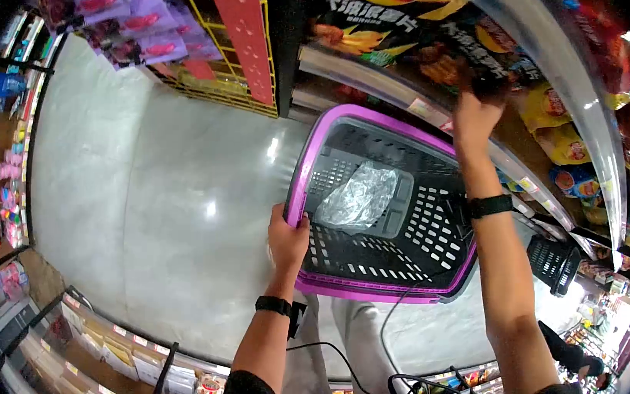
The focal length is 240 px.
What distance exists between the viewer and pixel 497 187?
0.243m

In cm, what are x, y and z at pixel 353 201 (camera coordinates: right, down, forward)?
(15.2, 1.6, 93.2)

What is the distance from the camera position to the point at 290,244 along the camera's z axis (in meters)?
0.448

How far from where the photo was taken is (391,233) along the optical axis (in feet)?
3.246

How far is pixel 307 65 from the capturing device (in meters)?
0.329

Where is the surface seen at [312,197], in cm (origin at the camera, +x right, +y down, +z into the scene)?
(-0.9, 0.2, 91.8)

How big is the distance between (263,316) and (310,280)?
0.197m

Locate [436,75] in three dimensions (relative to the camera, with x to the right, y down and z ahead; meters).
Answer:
(0.182, -0.188, 0.291)

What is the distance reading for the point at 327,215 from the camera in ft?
3.053

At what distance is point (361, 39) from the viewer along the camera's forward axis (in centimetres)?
24.1

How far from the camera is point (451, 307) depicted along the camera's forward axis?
121.5 cm

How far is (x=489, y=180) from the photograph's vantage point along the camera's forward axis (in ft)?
0.811

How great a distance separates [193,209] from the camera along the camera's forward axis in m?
0.927
